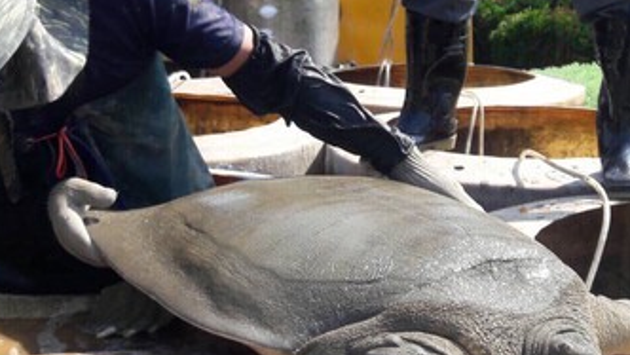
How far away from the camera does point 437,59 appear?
297cm

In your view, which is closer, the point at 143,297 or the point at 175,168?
the point at 143,297

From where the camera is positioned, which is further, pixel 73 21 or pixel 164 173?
pixel 164 173

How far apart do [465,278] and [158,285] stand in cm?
46

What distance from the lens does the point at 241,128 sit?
13.5ft

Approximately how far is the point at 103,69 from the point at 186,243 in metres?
0.46

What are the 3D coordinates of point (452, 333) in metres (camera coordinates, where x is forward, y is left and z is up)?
(1.44, -0.18, -0.21)

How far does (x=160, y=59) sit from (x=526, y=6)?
37.3ft

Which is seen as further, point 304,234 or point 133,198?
point 133,198

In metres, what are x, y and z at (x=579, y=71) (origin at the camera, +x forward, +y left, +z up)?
(6.09, -1.50, 0.60)

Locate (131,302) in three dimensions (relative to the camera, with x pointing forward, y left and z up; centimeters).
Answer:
(174, 30, -20)

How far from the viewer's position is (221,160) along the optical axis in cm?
294

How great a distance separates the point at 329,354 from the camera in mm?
1439

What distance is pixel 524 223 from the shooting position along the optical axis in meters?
2.21

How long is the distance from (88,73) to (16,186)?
0.80 ft

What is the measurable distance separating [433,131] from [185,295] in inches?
60.2

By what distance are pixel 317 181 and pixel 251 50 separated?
10.7 inches

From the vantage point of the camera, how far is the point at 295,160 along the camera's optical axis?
3090 mm

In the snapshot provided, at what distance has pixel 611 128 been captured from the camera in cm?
259

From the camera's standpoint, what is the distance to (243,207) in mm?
1753

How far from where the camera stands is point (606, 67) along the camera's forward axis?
8.47 ft
